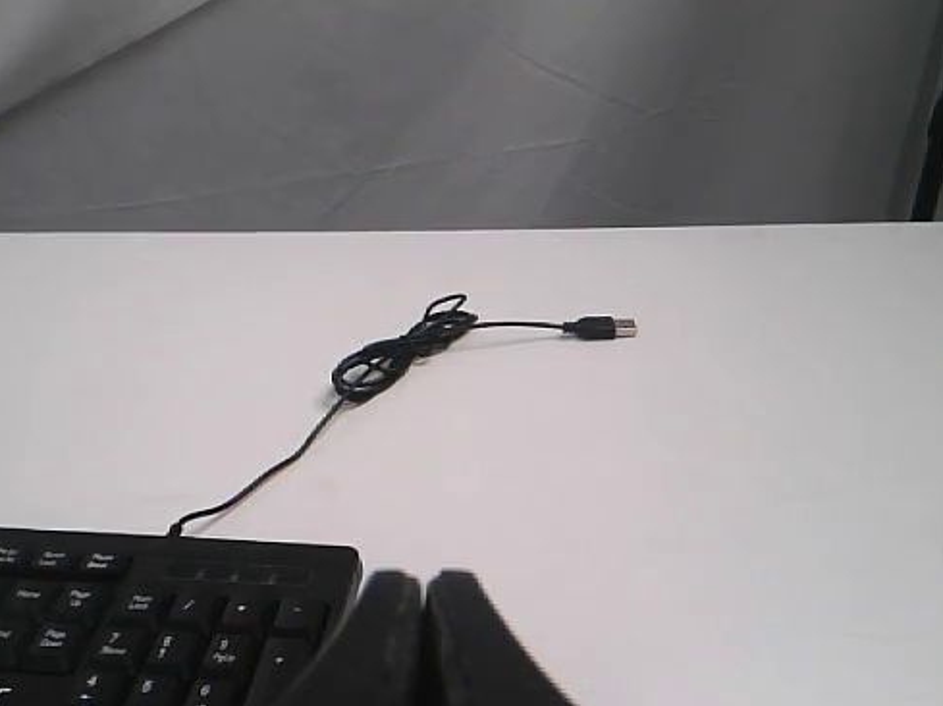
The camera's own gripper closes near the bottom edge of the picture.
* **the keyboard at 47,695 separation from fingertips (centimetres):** 21.9
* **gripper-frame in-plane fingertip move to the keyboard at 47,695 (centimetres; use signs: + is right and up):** (-11.3, -11.1)
